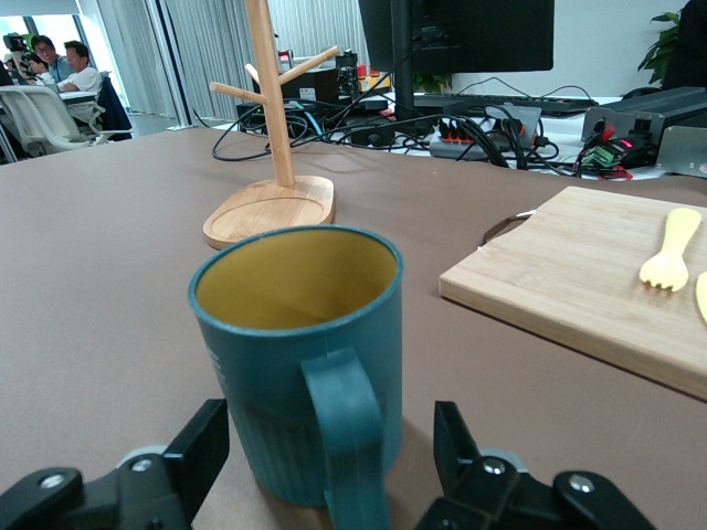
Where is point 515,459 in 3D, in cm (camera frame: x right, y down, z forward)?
(7.0, 8.4, 18.8)

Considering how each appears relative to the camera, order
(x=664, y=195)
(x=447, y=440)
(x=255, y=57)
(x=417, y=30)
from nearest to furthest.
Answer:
(x=447, y=440) < (x=664, y=195) < (x=255, y=57) < (x=417, y=30)

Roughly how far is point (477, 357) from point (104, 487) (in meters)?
0.199

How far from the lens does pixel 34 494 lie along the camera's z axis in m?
0.098

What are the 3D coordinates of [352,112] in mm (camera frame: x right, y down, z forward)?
(-9, -334, 905)

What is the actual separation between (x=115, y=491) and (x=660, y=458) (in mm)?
211

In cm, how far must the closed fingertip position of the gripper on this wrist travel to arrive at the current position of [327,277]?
6.7

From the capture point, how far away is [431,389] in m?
0.234

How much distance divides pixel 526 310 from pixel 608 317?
45mm

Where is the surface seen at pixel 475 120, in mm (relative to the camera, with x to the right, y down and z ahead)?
(184, -231, 661)

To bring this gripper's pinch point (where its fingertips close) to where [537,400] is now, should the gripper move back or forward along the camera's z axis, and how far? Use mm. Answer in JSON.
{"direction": "forward", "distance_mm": 57}

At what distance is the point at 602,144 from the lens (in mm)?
554

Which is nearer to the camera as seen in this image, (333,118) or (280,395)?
(280,395)

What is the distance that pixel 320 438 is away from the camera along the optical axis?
0.149m

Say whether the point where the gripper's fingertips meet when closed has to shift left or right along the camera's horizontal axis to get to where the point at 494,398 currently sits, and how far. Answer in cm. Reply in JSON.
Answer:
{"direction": "right", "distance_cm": 8.3}

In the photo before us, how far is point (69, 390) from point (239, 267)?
0.158m

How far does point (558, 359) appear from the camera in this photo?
246 millimetres

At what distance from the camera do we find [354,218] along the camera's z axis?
1.532 feet

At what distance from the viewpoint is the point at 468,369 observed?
246mm

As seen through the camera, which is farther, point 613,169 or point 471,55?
point 471,55

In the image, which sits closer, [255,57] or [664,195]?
[664,195]

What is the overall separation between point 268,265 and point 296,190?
1.141 ft

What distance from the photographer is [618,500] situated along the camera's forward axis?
9.5cm

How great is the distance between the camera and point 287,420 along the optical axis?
145 millimetres

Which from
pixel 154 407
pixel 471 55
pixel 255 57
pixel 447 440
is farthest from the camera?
pixel 471 55

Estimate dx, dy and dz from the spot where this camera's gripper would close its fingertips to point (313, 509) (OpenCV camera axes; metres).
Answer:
(-0.008, 0.039, 0.015)

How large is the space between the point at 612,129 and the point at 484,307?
440 mm
